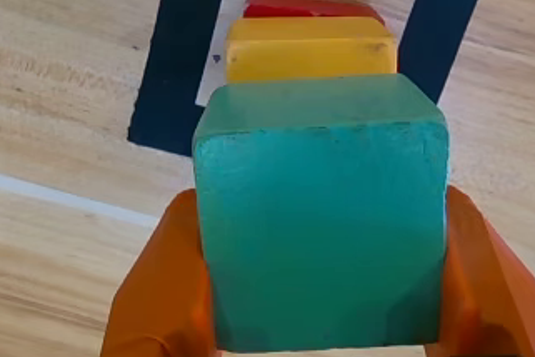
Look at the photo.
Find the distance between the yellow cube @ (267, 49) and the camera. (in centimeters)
About 14.9 cm.
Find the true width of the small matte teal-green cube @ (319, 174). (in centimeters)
About 4.2 cm.
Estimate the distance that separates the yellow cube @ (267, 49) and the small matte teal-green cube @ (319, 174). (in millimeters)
About 48 mm.
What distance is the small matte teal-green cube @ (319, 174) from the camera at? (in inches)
About 4.4 in.
